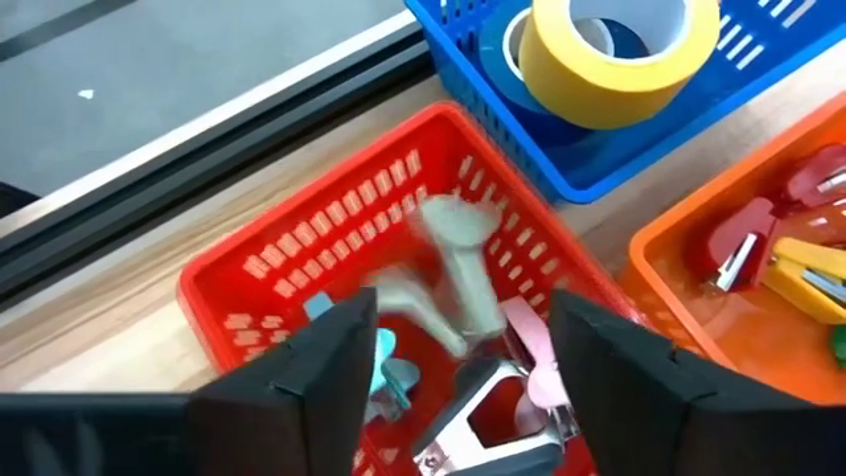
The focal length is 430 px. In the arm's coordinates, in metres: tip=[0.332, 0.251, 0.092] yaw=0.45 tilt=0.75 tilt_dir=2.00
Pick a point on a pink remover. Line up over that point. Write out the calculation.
Pink remover: at (543, 385)
Where the gripper would land: (455, 342)
Error right in the picture ~ 0.029 m
Error up in the picture ~ -0.014 m
Picture right, in the arm's axes = (cos(yaw), sin(yaw)) = (cos(0.45), sin(0.45)) = (0.900, 0.435)
Picture up, in the arm's axes = (-sin(yaw), cos(yaw)) = (-0.435, 0.900)
Move = error right * picture right + error up * picture up = 0.029 * (0.900, 0.435) + (-0.014) * (-0.435, 0.900) = (0.032, 0.000) m
Target = tip + move = (0.332, 0.251) + (0.032, 0.000) = (0.364, 0.251) m
Length of the move = sqrt(0.032**2 + 0.000**2) = 0.032 m
Lined up to begin with (within 0.02 m)? 0.032 >= 0.02, so no
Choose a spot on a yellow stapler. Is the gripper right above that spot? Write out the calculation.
Yellow stapler: at (807, 270)
Where the gripper would land: (455, 342)
Error right in the picture ~ 0.145 m
Error up in the picture ~ 0.031 m
Picture right, in the arm's axes = (cos(yaw), sin(yaw)) = (cos(0.45), sin(0.45)) = (0.900, 0.435)
Picture up, in the arm's axes = (-sin(yaw), cos(yaw)) = (-0.435, 0.900)
Move = error right * picture right + error up * picture up = 0.145 * (0.900, 0.435) + 0.031 * (-0.435, 0.900) = (0.117, 0.091) m
Target = tip + move = (0.332, 0.251) + (0.117, 0.091) = (0.449, 0.342) m
Length of the move = sqrt(0.117**2 + 0.091**2) = 0.148 m
Lined up (within 0.02 m)? 0.148 >= 0.02, so no
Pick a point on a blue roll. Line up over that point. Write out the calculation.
Blue roll: at (505, 52)
Where the gripper would land: (455, 342)
Error right in the picture ~ 0.022 m
Error up in the picture ~ 0.108 m
Picture right, in the arm's axes = (cos(yaw), sin(yaw)) = (cos(0.45), sin(0.45)) = (0.900, 0.435)
Picture up, in the arm's axes = (-sin(yaw), cos(yaw)) = (-0.435, 0.900)
Move = error right * picture right + error up * picture up = 0.022 * (0.900, 0.435) + 0.108 * (-0.435, 0.900) = (-0.027, 0.107) m
Target = tip + move = (0.332, 0.251) + (-0.027, 0.107) = (0.305, 0.358) m
Length of the move = sqrt((-0.027)**2 + 0.107**2) = 0.110 m
Lined up to begin with (within 0.02 m)? 0.110 >= 0.02, so no
